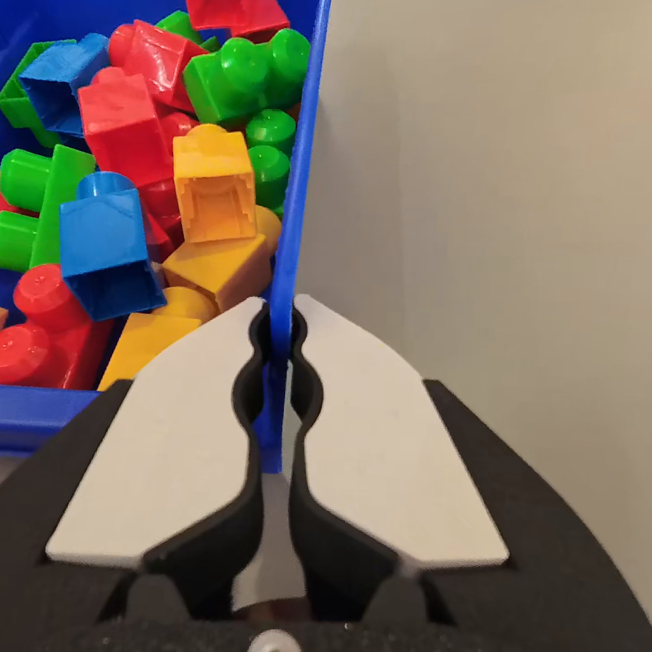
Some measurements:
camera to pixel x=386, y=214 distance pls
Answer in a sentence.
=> From the viewpoint of this photo, pixel x=386, y=214 is 10.6 inches away.
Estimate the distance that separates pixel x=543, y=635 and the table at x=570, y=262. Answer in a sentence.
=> The estimated distance from the table at x=570, y=262 to pixel x=543, y=635 is 8.9 inches.
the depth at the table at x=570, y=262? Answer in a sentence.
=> From where the picture was taken, the table at x=570, y=262 is about 9.9 inches away.
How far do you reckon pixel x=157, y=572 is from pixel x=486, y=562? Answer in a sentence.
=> The distance separating pixel x=157, y=572 and pixel x=486, y=562 is roughly 1.7 inches.
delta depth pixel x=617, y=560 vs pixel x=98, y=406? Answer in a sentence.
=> The camera's distance to pixel x=617, y=560 is greater than its distance to pixel x=98, y=406 by 3.6 inches.
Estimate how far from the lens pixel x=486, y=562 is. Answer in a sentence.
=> From the look of it, pixel x=486, y=562 is 2.5 inches from the camera.
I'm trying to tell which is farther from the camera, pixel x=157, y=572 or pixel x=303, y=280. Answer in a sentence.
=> Comparing how far pixel x=157, y=572 and pixel x=303, y=280 are from the camera, the farther is pixel x=303, y=280.
